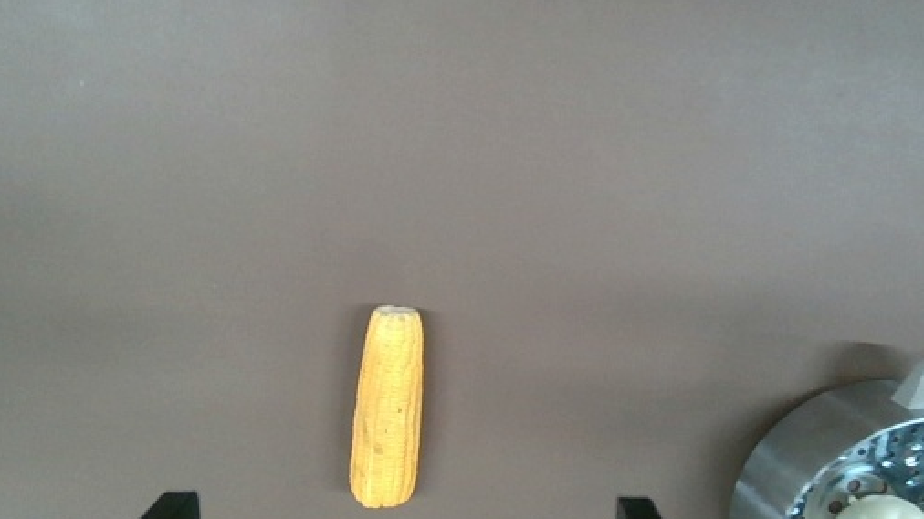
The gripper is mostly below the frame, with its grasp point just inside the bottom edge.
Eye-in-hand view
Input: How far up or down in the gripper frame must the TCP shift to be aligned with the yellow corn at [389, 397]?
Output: 83 mm down.
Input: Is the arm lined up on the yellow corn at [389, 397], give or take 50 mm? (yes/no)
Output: No.
